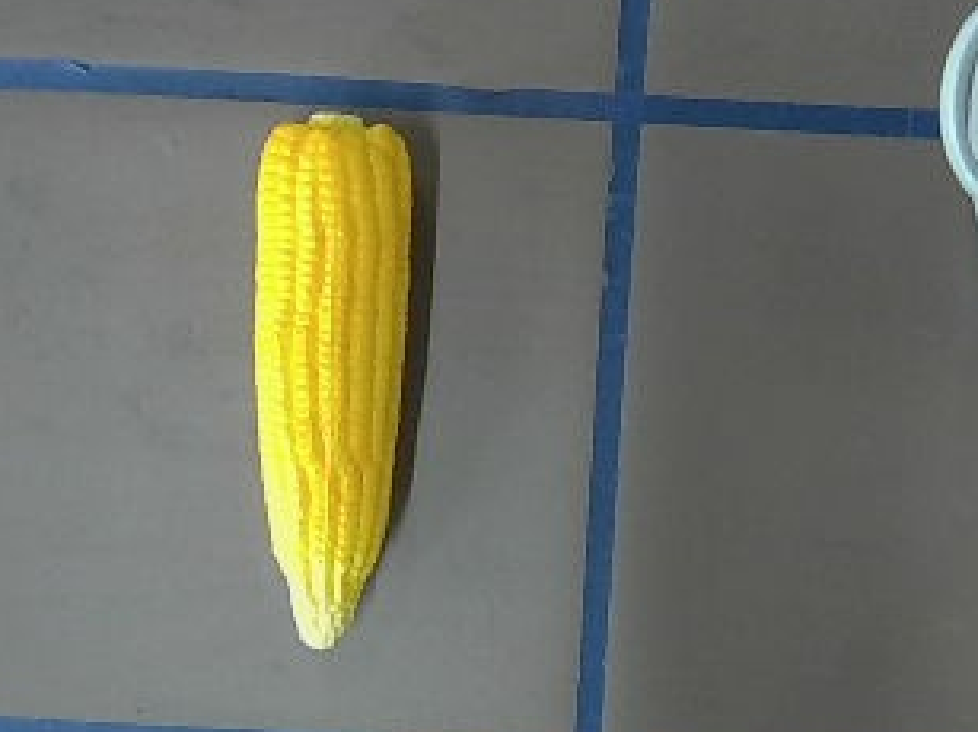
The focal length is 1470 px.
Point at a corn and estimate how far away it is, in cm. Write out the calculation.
Location: (329, 370)
Edges: (332, 116), (332, 644)
Apparent size = 644 - 116 = 528 px
Actual size ≈ 18.2 cm
Depth = focal length · actual size / apparent size = 1470 · 18.2 / 528 = 50.7 cm
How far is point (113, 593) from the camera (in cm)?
53.8
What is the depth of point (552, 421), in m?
0.528
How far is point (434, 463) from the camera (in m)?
0.531
